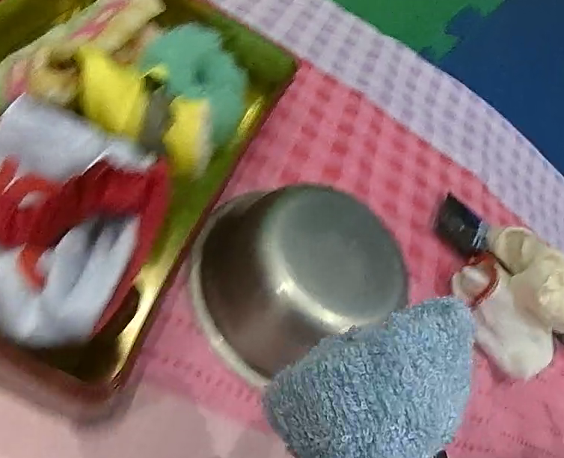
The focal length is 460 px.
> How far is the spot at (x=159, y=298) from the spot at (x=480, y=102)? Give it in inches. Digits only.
17.5
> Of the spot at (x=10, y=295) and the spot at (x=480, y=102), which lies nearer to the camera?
spot at (x=10, y=295)
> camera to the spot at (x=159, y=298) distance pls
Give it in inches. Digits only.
6.4
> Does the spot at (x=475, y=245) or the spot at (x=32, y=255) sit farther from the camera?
spot at (x=475, y=245)
